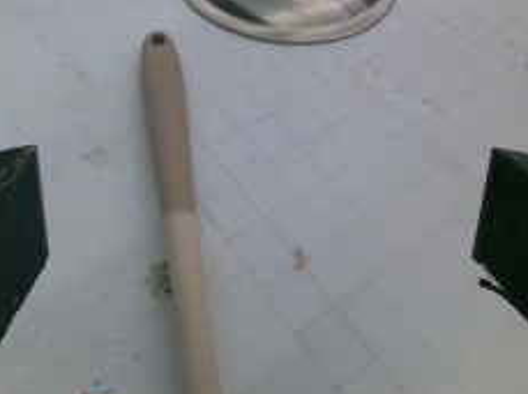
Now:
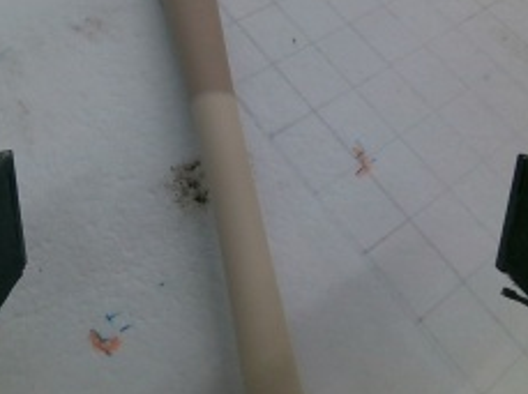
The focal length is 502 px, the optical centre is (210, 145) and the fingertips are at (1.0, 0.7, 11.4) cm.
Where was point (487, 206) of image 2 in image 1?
[400, 294]
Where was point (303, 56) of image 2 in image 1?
[258, 173]
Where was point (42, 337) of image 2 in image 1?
out of view
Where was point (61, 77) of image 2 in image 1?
[71, 196]
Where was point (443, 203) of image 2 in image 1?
[365, 293]
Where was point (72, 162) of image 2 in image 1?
[76, 263]
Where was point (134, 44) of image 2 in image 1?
[127, 168]
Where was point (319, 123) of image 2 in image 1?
[267, 228]
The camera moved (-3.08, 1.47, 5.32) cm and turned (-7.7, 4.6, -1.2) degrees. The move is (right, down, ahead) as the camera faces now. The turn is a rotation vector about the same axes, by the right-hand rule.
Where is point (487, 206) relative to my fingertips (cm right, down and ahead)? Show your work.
Match in image 1: (400, 294)
Lens distortion: small
With the camera's turn undone = (400, 294) rotated by (7.7, -4.6, 1.2) degrees = (348, 223)
Shift in x = 348 - 487 = -139 px
Pixels from centre = 348 - 210 = 138 px
Depth = (focal length · move right - pixels from centre · move ahead) / shift = (502 · (-3.08) - 138 · 5.32) / (-139) = (-1546.16 - 734.16) / (-139) = -2280.32 / (-139) = 16.4 cm
Right of the camera = (x - centre x) · depth / focal length = (487 - 210) · 16.4 / 502 = 9.0 cm
Down from the camera = (y - centre y) · depth / focal length = (206 - 145) · 16.4 / 502 = 2.0 cm
Offset = (right, down, depth) - fingertips = (9.0, 2.0, 16.4) - (1.0, 0.7, 11.4) = (8.0, 1.3, 5.0) cm
Would closing now pinch that exact spot? no
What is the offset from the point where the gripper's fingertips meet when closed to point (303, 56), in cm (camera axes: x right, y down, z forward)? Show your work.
Match in image 1: (258, 173)
Lens distortion: small
With the camera's turn undone = (258, 173) rotated by (7.7, -4.6, 1.2) degrees = (218, 106)
Shift in x = 218 - 303 = -85 px
Pixels from centre = 218 - 210 = 8 px
Depth = (focal length · move right - pixels from centre · move ahead) / shift = (502 · (-3.08) - 8 · 5.32) / (-85) = (-1546.16 - 42.56) / (-85) = -1588.72 / (-85) = 18.7 cm
Right of the camera = (x - centre x) · depth / focal length = (303 - 210) · 18.7 / 502 = 3.5 cm
Down from the camera = (y - centre y) · depth / focal length = (56 - 145) · 18.7 / 502 = -3.3 cm
Offset = (right, down, depth) - fingertips = (3.5, -3.3, 18.7) - (1.0, 0.7, 11.4) = (2.5, -4.0, 7.3) cm
Would closing now pinch that exact spot? no
